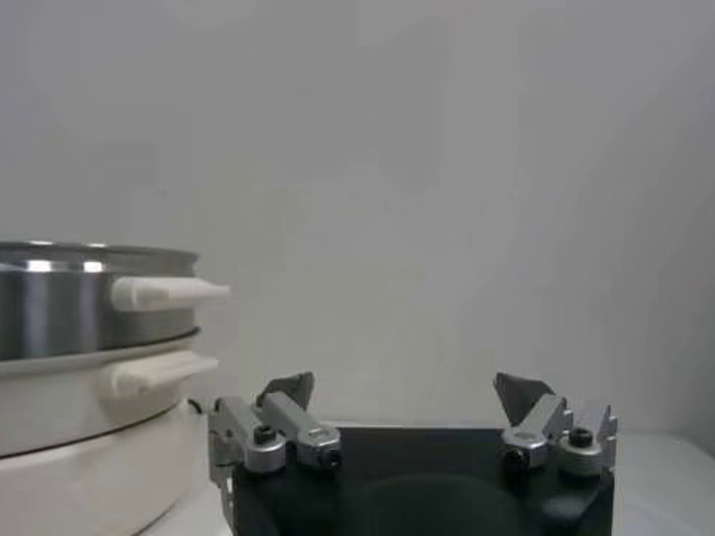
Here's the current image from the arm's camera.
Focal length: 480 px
Operator: Camera-to-pixel (679, 204) range? Reply in plain English.
Robot: Maybe 55.9cm.
Operator: Find the distance between pixel (621, 270) and the camera. Reply in plain English.
Robot: I'd say 57.7cm.
Operator: Depth-wise, pixel (238, 45) or pixel (25, 297): which comes first? Reply in plain English.
Robot: That's pixel (25, 297).
